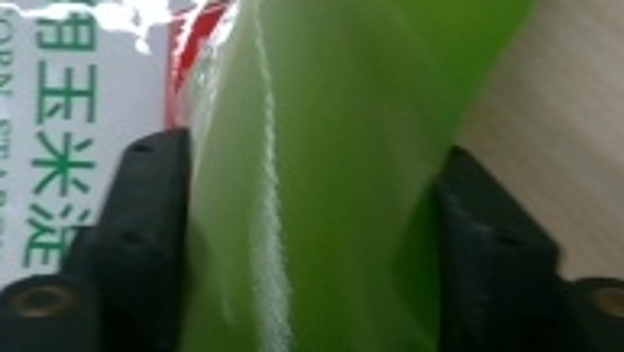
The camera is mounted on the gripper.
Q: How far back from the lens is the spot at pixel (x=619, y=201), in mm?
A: 114 mm or so.
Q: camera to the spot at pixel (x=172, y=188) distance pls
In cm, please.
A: About 8.1 cm from the camera.
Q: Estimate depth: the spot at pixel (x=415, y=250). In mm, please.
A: Maybe 82 mm.
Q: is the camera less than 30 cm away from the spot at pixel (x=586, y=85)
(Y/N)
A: Y
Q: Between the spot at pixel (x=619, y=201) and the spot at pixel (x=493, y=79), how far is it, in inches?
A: Roughly 1.1 in in a straight line.
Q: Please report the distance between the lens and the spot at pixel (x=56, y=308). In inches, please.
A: I'd say 2.6 in.
